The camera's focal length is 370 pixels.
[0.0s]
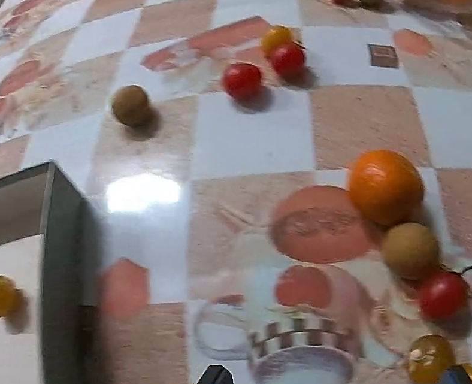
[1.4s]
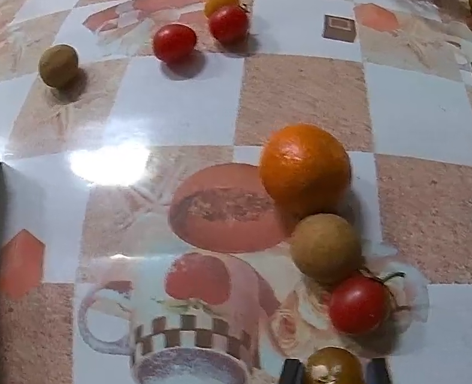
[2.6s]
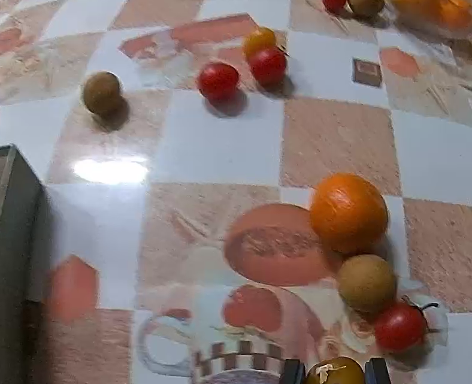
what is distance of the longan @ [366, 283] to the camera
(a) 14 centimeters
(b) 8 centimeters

(a) 14 centimeters

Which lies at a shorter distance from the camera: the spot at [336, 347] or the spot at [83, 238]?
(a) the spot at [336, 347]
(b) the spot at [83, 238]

(a) the spot at [336, 347]

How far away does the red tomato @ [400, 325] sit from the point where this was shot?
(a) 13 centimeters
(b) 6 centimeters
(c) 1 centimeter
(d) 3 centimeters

(a) 13 centimeters

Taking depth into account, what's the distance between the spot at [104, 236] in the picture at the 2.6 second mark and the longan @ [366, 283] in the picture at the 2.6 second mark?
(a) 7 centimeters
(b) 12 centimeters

(b) 12 centimeters

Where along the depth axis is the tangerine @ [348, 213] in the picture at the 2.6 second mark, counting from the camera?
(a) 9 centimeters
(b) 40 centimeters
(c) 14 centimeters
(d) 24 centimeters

(c) 14 centimeters

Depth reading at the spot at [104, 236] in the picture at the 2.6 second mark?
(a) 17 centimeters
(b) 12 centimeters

(a) 17 centimeters

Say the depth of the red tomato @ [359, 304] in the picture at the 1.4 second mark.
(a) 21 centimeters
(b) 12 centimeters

(b) 12 centimeters

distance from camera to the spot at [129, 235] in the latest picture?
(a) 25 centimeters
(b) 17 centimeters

(b) 17 centimeters

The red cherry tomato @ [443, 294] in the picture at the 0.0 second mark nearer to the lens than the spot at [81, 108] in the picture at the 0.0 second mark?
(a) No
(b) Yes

(b) Yes

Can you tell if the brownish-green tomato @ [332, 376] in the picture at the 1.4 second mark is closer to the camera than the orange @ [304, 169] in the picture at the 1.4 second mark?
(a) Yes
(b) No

(a) Yes

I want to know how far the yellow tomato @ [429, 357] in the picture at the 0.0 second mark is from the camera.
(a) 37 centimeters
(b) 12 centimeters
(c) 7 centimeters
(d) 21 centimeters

(b) 12 centimeters

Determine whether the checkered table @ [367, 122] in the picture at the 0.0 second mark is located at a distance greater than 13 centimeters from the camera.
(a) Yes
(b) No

(a) Yes

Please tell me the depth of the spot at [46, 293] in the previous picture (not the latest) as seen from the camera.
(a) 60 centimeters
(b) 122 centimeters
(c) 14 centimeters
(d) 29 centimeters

(c) 14 centimeters

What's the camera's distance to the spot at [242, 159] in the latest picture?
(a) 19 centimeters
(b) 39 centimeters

(a) 19 centimeters

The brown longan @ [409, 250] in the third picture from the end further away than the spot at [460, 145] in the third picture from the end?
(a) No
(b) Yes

(a) No

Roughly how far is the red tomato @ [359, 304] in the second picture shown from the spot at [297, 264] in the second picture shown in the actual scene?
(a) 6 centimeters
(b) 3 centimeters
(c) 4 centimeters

(b) 3 centimeters

